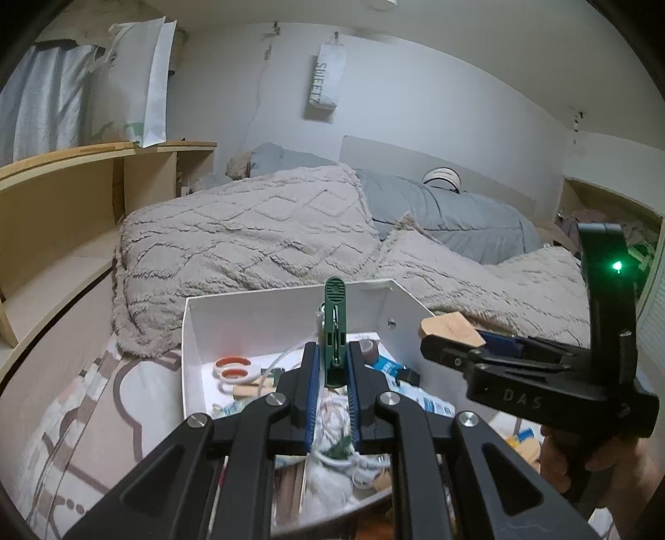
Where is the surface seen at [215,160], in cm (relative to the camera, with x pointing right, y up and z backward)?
(-51.8, 55.9, -97.3)

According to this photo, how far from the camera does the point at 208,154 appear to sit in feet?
3.09

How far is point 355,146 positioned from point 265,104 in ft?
1.44

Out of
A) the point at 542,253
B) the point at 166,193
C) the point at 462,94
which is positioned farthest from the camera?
the point at 462,94

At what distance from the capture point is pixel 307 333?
38.1 cm

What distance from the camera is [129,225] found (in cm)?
40.4

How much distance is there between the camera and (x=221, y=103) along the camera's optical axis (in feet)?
2.77

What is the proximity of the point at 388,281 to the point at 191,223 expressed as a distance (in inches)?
14.97

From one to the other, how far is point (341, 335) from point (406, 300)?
28.0cm

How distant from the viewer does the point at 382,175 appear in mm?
824

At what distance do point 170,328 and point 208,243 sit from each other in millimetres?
170

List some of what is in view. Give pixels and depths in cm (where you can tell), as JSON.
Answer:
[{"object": "green clothes peg", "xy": [334, 328], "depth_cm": 11.8}, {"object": "white box", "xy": [195, 332]}]

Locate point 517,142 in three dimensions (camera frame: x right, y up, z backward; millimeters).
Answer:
(1004, 760, -928)

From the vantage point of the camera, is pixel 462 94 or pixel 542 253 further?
pixel 462 94

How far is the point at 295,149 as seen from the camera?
3.205 feet

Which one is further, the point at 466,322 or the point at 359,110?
the point at 359,110

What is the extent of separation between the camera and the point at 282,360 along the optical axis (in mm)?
364

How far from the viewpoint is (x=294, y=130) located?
0.94 metres
